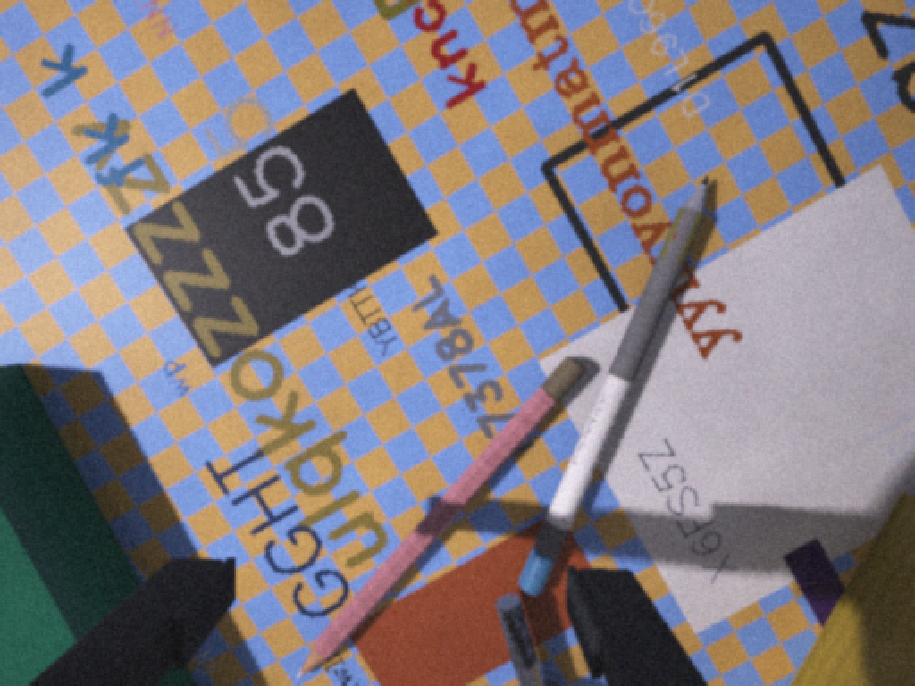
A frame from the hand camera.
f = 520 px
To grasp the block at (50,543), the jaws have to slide left.
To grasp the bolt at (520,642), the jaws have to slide right.
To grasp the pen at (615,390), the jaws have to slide right.
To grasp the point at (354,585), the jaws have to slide left.
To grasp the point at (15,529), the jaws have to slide left.
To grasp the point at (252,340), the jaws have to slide left.
